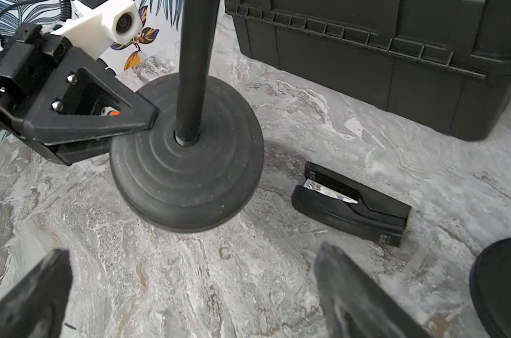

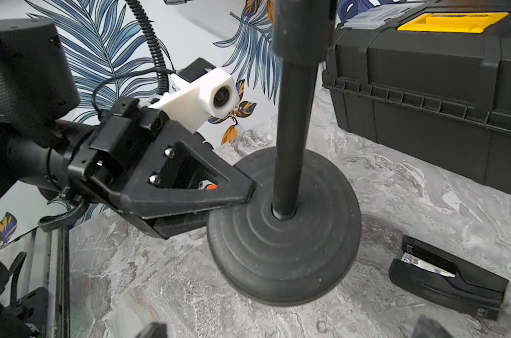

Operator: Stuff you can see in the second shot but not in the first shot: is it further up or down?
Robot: Up
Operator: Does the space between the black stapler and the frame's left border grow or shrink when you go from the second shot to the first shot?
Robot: Shrink
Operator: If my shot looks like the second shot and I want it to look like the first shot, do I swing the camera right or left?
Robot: Right
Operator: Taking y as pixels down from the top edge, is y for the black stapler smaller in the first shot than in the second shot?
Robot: Yes
